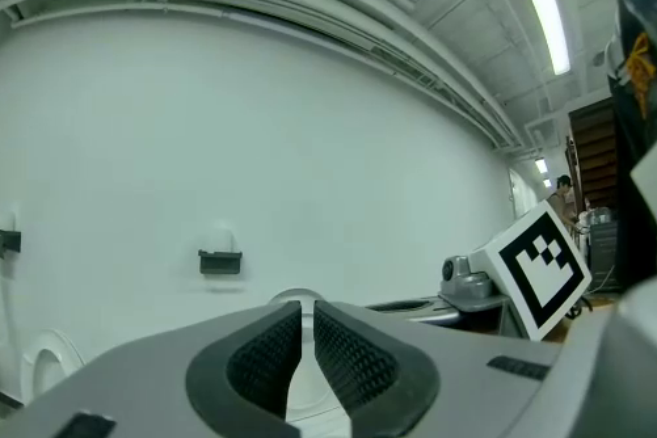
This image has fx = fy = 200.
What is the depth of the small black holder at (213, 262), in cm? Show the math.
Real span ≈ 17.0 cm
Edge pixels: (201, 262), (241, 264)
Apparent span = √((241 − 201)² + (264 − 262)²) = 40 px
Depth = focal length × real span ÷ apparent span = 200 × 17.0 ÷ 40 = 85.0 cm
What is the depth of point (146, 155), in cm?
73.9
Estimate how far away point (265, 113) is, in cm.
100.0
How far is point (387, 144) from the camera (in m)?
1.326
